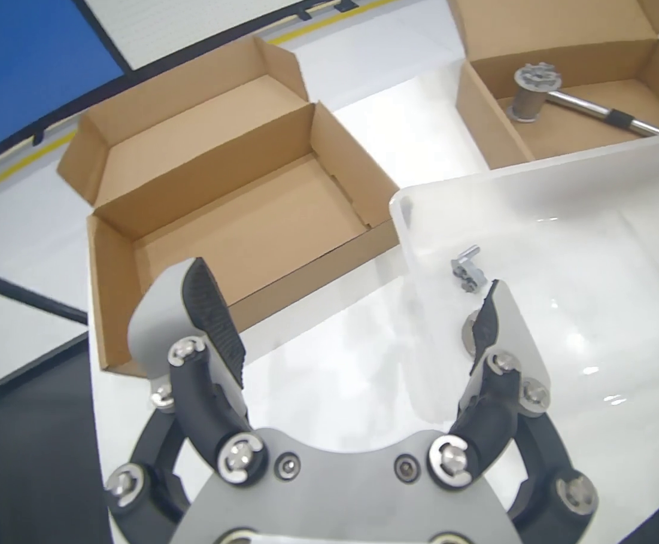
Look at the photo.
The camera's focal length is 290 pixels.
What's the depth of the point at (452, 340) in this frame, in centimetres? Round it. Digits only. 28
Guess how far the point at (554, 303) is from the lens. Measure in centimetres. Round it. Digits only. 28
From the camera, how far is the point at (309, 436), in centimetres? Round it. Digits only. 26
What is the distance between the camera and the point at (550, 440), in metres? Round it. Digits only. 0.07
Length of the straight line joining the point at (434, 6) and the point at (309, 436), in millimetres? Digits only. 2130
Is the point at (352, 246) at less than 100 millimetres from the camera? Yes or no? No.
